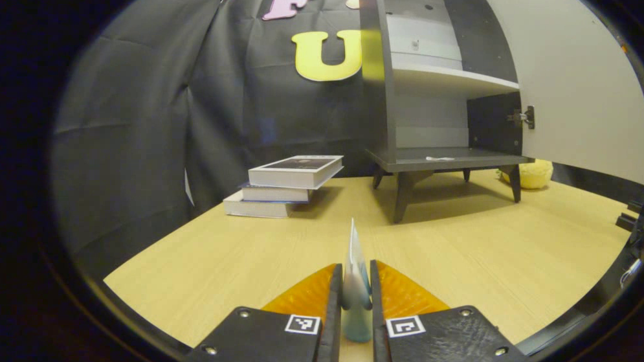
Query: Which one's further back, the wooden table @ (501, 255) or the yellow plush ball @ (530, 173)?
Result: The yellow plush ball is further away.
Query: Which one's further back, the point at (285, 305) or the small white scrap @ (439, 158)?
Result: The small white scrap @ (439, 158) is further away.
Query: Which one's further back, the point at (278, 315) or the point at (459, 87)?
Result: The point at (459, 87) is further away.
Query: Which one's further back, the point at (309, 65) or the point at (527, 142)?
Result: The point at (309, 65) is further away.
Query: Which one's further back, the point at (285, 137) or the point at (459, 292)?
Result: The point at (285, 137) is further away.
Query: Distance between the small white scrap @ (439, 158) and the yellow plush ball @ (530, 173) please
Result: ~15.6 in
